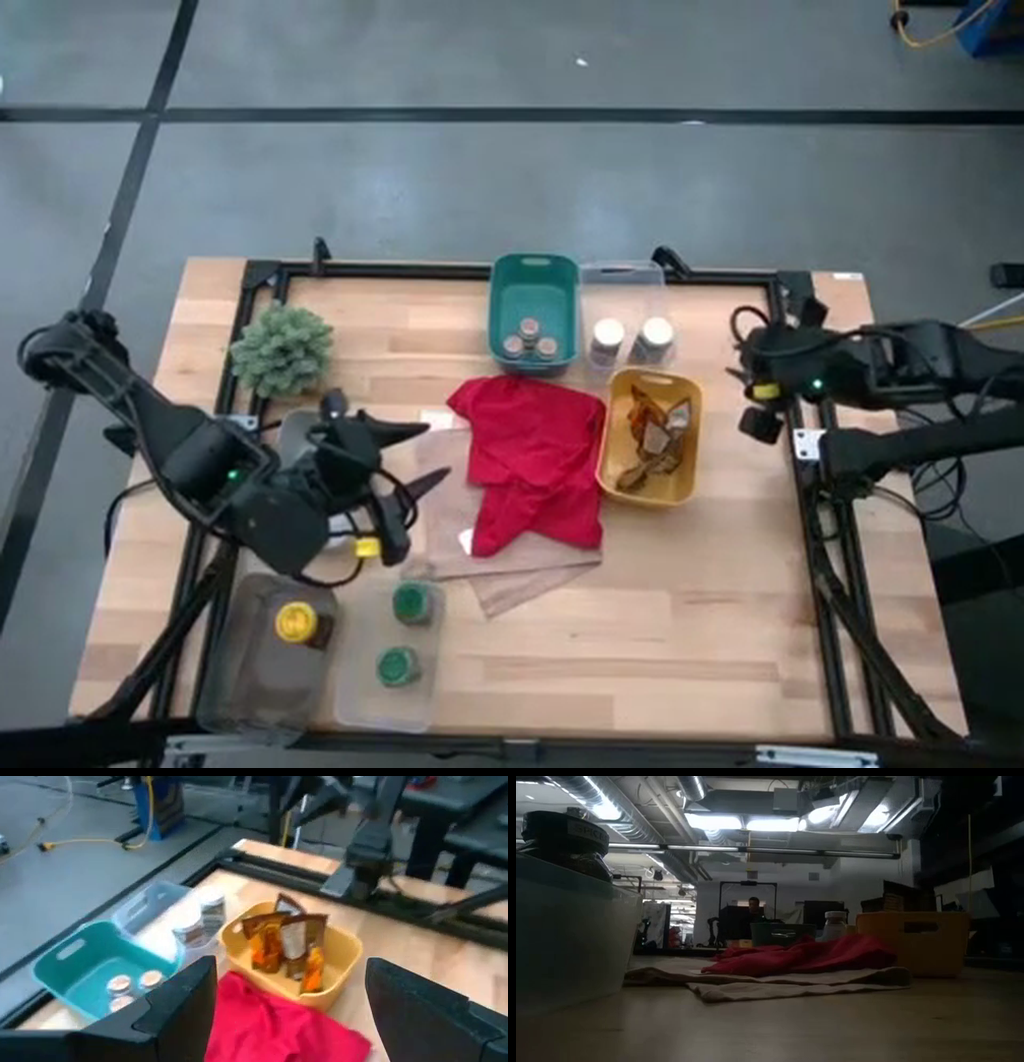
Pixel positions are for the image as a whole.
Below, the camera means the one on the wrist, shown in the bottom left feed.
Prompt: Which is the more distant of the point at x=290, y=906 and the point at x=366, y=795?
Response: The point at x=290, y=906 is the more distant one.

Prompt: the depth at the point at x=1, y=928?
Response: It's 2.082 m away.

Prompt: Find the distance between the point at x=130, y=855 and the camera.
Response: About 2.802 m from the camera.

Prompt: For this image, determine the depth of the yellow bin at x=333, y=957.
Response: Its depth is about 0.561 m.

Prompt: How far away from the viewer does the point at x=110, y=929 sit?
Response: About 0.578 m from the camera.

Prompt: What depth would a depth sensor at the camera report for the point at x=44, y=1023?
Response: That's 0.506 m.

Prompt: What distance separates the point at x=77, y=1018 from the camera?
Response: 0.511 m or so.

